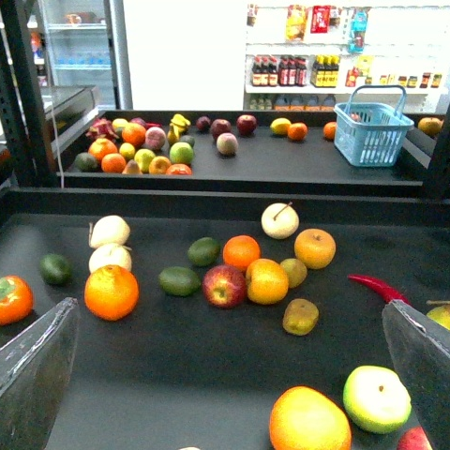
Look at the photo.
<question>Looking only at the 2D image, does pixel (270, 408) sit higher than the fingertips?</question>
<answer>no</answer>
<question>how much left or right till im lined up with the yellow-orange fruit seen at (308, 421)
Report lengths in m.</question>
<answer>0.123 m to the right</answer>
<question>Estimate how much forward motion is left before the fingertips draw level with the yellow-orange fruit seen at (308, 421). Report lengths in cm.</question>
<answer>19.0 cm</answer>
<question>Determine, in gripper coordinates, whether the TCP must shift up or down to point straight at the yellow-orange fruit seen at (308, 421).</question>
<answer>down</answer>
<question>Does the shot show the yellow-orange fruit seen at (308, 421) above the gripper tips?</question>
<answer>no</answer>
